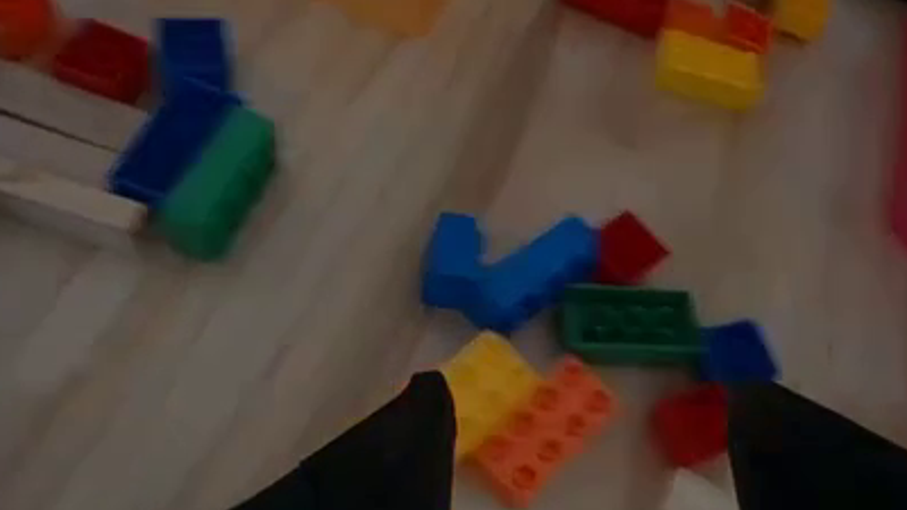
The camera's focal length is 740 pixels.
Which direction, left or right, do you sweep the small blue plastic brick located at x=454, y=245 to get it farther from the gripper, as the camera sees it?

left

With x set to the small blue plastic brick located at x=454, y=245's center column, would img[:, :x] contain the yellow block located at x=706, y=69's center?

no

